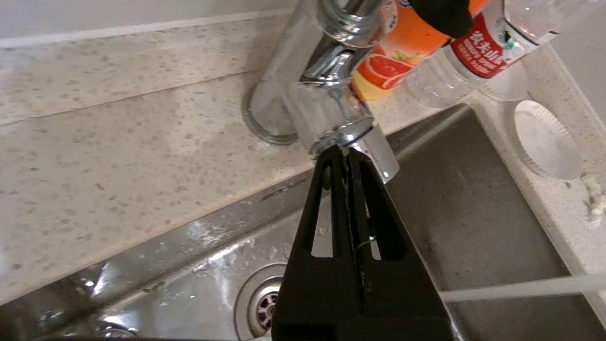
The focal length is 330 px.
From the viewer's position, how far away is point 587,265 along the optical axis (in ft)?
1.144

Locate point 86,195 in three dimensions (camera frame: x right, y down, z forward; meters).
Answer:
(-0.132, 0.015, 0.206)

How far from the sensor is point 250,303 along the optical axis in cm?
41.2

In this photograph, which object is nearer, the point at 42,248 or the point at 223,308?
the point at 42,248

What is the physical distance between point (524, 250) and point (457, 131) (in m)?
0.165

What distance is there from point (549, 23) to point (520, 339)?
0.415 m

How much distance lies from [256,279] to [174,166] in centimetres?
23.9

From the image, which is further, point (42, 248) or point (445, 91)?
point (445, 91)

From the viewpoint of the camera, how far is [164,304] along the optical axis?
1.223 feet

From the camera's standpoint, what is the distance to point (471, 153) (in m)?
0.401

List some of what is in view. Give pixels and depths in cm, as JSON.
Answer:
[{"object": "sink", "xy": [470, 228], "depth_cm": 43.9}]

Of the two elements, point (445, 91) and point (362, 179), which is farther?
point (445, 91)

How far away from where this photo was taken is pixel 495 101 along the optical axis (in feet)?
1.274

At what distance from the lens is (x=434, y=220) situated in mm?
481

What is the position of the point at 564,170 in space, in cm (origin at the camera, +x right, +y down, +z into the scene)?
(31.6, 0.0, 38.6)

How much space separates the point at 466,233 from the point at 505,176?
10.6cm

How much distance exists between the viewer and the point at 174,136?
0.236 metres

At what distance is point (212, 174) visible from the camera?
0.792 ft
